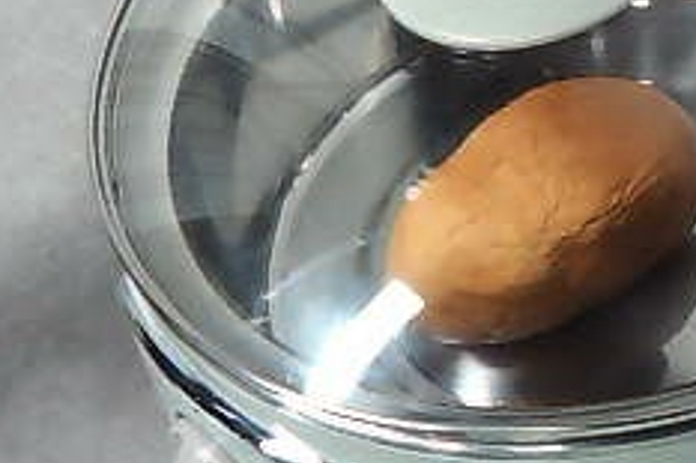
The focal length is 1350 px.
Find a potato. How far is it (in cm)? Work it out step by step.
Pixel: (551, 207)
Edge pixels: (416, 308), (683, 112)
Span in pixels = √((683 - 416)² + (308 - 112)²) = 331 px
True span ≈ 8.7 cm
Distance from the camera = focal length · true span / span in pixels = 1350 · 8.7 / 331 = 35.5 cm
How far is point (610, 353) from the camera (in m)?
0.40
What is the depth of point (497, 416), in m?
0.29
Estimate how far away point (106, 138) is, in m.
0.37
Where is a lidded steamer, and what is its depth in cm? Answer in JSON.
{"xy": [604, 297], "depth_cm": 38.2}
